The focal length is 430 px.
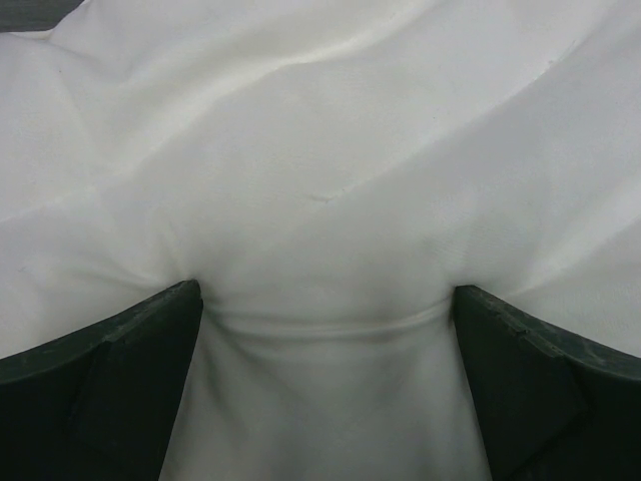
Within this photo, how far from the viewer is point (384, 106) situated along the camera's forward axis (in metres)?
0.150

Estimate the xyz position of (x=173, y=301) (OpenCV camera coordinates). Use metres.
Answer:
(-0.043, 0.018, 0.128)

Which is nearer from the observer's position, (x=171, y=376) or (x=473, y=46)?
(x=171, y=376)

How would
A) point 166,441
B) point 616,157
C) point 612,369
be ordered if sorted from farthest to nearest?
point 616,157, point 166,441, point 612,369

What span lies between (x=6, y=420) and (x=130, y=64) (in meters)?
0.141

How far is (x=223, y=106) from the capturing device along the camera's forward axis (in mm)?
157

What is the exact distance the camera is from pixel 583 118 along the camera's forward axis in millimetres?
144

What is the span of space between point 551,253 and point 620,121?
51 millimetres

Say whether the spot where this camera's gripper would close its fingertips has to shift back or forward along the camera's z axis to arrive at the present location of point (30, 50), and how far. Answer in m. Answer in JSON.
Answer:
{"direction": "forward", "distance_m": 0.023}

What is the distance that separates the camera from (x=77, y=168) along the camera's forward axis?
161 mm

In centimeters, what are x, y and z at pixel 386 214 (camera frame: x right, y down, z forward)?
(2.2, -0.8, 14.4)

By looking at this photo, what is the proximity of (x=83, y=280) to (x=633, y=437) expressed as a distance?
0.160 m

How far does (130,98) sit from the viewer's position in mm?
162

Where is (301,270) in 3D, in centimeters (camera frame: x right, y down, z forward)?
(-0.6, 1.0, 14.5)

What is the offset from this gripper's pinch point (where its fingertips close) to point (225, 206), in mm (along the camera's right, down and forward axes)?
(-35, -30, 0)

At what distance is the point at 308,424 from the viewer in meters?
0.142

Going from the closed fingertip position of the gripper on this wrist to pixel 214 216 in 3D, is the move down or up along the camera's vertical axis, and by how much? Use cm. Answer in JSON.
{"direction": "up", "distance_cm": 2.7}

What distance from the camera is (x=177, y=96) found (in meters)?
0.163

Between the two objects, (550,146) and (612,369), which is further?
(550,146)

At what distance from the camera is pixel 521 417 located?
3.78 inches

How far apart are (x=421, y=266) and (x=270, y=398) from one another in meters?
0.067

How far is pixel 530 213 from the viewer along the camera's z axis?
14.0 cm

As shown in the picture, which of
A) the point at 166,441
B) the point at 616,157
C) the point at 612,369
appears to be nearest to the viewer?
the point at 612,369

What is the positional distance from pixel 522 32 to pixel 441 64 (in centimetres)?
3.1

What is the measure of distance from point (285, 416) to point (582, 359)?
95 mm

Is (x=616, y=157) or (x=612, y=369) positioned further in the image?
(x=616, y=157)

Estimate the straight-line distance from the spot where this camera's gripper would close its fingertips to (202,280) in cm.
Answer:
4.3
